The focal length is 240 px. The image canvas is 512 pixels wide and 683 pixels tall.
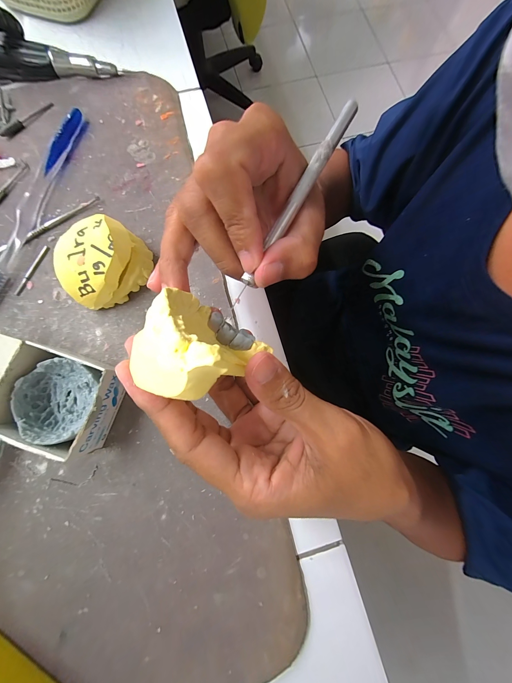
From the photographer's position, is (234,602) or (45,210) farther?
(45,210)

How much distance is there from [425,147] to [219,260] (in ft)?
0.800

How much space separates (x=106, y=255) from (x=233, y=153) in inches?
4.36

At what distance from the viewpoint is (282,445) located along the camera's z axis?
0.462 ft

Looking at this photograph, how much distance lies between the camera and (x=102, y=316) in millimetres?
186

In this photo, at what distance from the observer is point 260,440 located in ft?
0.459

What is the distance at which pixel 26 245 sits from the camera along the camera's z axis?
194mm

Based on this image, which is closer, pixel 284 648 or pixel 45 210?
pixel 284 648

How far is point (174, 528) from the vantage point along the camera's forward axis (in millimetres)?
157

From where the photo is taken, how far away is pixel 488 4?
5.114ft

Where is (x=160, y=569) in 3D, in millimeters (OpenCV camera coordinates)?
(-60, 144, 153)

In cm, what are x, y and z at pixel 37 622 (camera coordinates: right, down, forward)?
(-13.2, 17.0, 14.6)

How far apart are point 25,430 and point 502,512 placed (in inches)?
13.84

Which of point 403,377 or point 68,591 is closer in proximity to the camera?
point 68,591

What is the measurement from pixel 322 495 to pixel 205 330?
0.095 m

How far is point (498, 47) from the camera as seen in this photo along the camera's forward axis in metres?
0.175

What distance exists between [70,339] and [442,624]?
1.948 ft

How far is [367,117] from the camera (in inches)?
62.28

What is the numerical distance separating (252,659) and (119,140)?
392mm

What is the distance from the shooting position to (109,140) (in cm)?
21.8

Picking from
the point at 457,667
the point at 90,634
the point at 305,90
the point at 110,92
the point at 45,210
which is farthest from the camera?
the point at 305,90

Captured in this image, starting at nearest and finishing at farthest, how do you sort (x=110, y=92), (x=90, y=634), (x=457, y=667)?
(x=90, y=634) → (x=110, y=92) → (x=457, y=667)

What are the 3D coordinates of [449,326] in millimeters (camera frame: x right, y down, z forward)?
(162, -13, 206)
